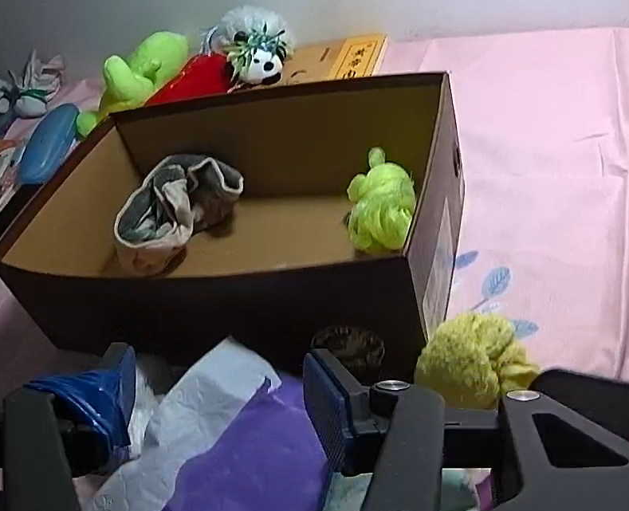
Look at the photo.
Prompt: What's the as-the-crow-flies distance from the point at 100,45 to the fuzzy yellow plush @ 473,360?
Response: 0.811 m.

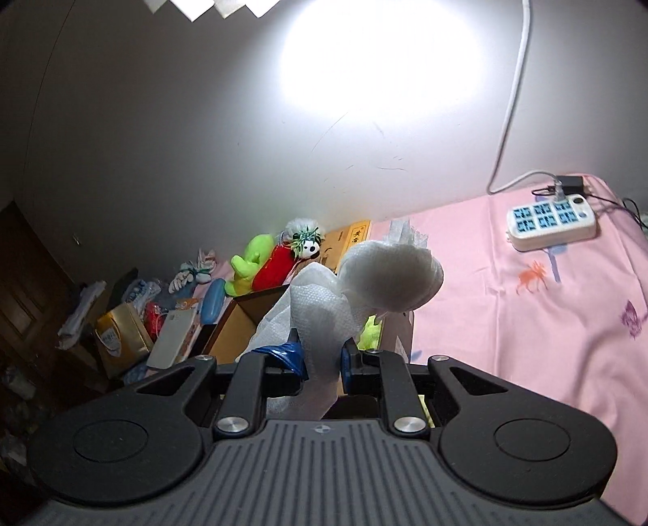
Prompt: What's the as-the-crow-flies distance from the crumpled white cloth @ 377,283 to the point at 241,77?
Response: 0.660 m.

